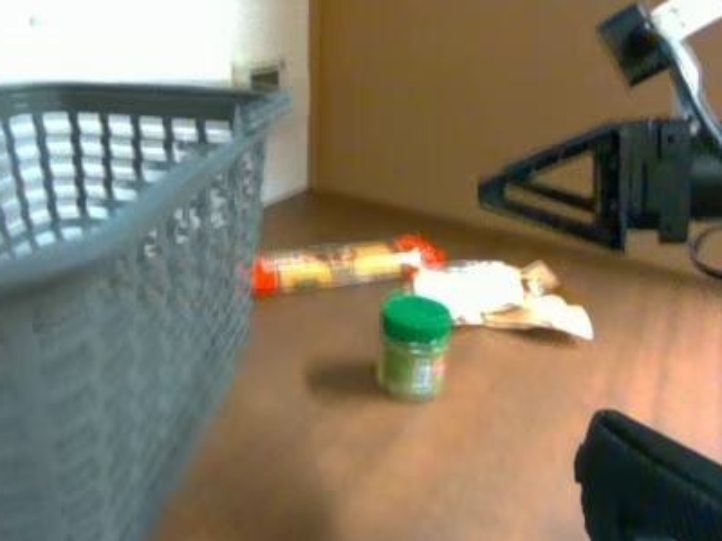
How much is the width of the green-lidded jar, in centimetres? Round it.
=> 6 cm.
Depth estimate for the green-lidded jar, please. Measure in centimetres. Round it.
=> 55 cm.
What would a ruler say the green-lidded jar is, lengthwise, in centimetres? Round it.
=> 10 cm.
